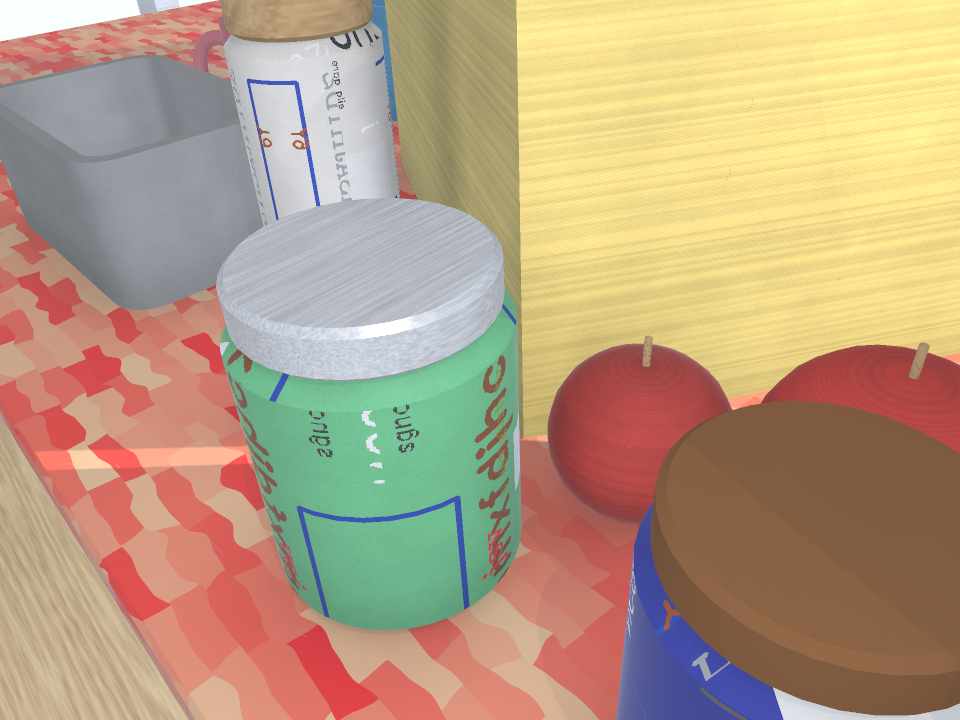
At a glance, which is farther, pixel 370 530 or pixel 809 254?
pixel 809 254

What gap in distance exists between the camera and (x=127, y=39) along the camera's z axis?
891 mm

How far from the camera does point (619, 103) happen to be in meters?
0.237

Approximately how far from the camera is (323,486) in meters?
0.198

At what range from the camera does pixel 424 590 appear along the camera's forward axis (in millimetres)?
222

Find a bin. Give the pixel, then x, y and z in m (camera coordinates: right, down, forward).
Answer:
[138,197], at (-0.161, -0.077, 0.369)

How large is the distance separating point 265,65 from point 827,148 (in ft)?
0.675

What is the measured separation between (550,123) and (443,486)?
11.3cm

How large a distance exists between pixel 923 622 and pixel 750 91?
17.6 centimetres

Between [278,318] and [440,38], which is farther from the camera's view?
[440,38]

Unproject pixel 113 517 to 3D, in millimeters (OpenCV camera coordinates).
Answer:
(-131, 56, 280)

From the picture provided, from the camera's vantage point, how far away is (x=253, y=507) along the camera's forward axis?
281 millimetres

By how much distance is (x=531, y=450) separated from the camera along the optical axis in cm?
29.9

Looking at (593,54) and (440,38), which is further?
(440,38)

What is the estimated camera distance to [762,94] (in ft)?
0.808

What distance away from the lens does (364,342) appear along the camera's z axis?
0.573 feet

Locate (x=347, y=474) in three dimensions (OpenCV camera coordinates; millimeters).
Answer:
(-33, 28, 194)

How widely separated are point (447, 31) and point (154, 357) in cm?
19.6
